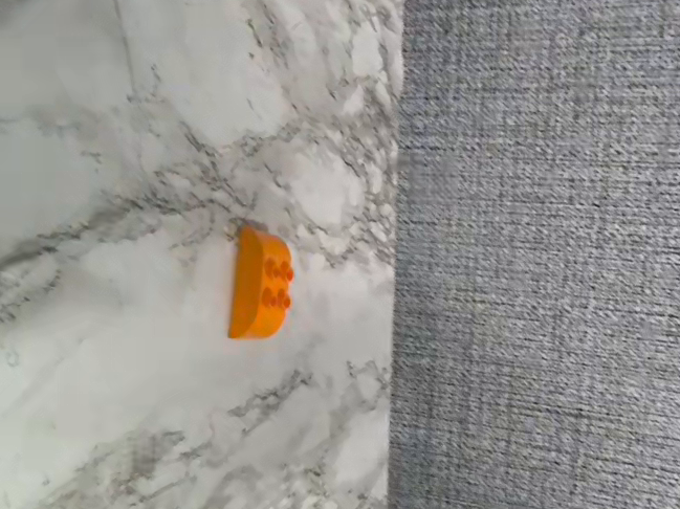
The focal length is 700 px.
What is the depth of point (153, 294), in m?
0.35
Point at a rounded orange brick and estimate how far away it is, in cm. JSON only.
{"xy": [260, 286], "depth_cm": 40.3}
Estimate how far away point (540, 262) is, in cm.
65.0
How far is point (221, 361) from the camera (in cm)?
40.5
